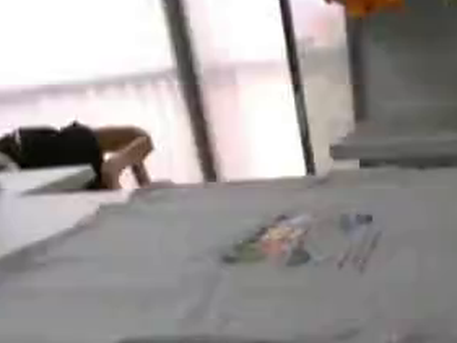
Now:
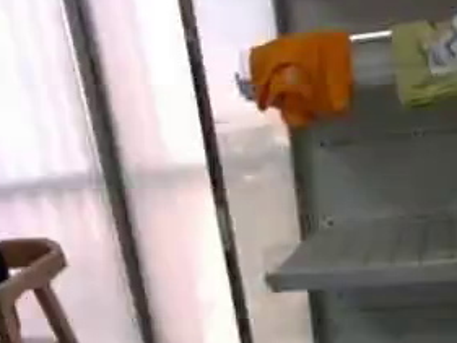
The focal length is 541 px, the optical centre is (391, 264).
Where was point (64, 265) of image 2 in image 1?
[151, 149]
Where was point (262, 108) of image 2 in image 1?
[327, 1]
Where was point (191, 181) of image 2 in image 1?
[252, 77]
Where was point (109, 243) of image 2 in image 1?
[185, 132]
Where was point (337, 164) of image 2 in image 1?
[388, 57]
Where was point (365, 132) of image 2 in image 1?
[413, 27]
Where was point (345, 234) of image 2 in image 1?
[394, 119]
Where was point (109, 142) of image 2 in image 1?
[184, 39]
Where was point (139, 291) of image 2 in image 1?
[211, 176]
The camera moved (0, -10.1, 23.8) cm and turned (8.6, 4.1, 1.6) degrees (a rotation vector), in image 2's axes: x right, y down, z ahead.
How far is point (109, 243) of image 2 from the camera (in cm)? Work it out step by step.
Match in image 1: (185, 132)
Lens distortion: small
With the camera's turn undone = (185, 132) rotated by (-8.6, -4.1, -1.6) degrees = (142, 219)
Disparity in x = 142 - 109 = 33 px
Pixels from centre = 142 - 391 = -249 px
Depth = (focal length * move right - pixels from centre * move ahead) / disparity = (541 * 0 - (-249) * 23.8) / 33 = (0 - (-5926.2)) / 33 = 5926.2 / 33 = 179.6 cm
